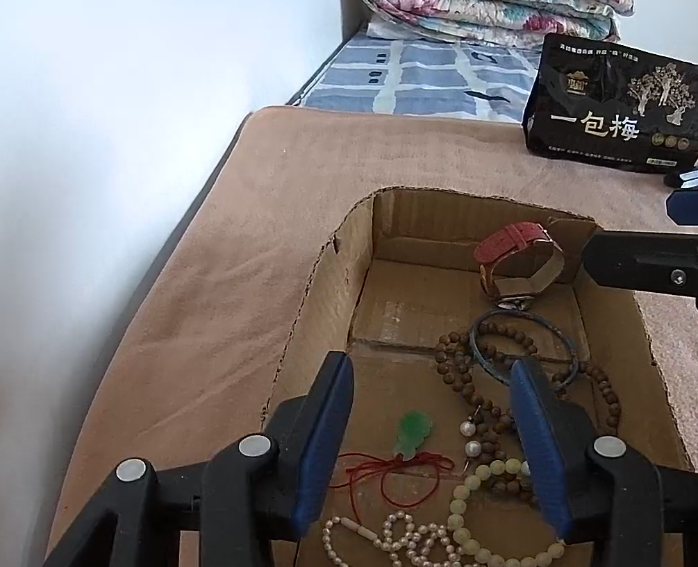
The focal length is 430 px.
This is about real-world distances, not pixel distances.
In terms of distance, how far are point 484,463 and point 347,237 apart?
0.501ft

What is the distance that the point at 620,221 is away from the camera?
1.151ft

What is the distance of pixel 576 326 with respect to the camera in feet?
0.845

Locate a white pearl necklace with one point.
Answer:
(406, 561)

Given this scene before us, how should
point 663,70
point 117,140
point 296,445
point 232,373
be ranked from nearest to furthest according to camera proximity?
point 296,445 < point 232,373 < point 117,140 < point 663,70

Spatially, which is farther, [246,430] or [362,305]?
[362,305]

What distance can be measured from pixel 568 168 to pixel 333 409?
443 mm

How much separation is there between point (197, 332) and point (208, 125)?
24.5cm

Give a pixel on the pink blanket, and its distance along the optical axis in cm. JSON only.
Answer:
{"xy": [163, 318], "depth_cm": 28.8}

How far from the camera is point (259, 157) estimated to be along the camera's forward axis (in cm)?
44.9

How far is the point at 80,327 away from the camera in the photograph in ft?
0.840

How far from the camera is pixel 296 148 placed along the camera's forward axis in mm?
463

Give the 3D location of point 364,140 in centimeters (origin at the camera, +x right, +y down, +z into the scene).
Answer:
(1.5, -16.3, 47.3)

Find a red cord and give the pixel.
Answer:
(385,467)

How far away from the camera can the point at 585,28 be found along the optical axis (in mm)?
867

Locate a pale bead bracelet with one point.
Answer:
[489, 525]

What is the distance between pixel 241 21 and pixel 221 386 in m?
0.421

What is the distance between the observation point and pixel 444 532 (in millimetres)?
169

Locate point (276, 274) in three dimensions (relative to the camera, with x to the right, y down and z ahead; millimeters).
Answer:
(-54, -6, 319)

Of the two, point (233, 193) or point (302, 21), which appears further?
point (302, 21)

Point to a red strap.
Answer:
[517, 255]

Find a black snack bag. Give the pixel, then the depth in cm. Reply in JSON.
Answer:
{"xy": [619, 114], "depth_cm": 38.8}

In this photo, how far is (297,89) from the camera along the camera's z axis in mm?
704
